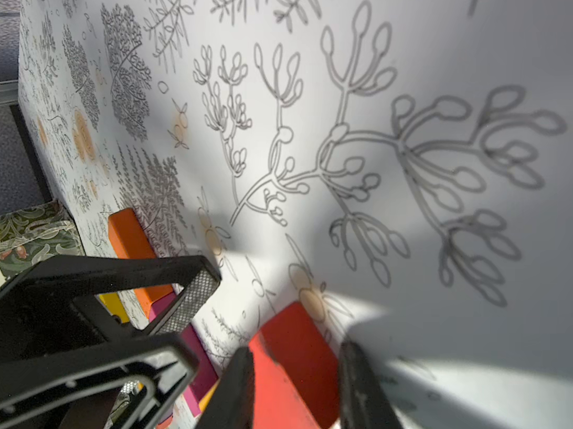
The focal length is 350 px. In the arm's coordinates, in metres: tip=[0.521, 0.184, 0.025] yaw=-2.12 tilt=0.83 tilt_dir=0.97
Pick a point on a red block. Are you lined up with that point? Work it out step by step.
Red block: at (295, 332)
Spot straight below the gripper: (298, 362)
Error right in the picture ≈ -0.005 m
Error up in the picture ≈ 0.003 m
Picture right, in the arm's axes = (cos(yaw), sin(yaw)) = (cos(-2.12), sin(-2.12)) = (-0.522, -0.853)
Picture up, in the arm's axes = (-sin(yaw), cos(yaw)) = (0.853, -0.522)
Move = error right * picture right + error up * picture up = -0.005 * (-0.522, -0.853) + 0.003 * (0.853, -0.522) = (0.005, 0.003) m
Goal = tip + move = (0.521, 0.184) + (0.005, 0.003) = (0.526, 0.187) m
Distance to move = sqrt(0.005^2 + 0.003^2) = 0.006 m
Lined up (within 0.02 m)? 0.006 < 0.02, so yes
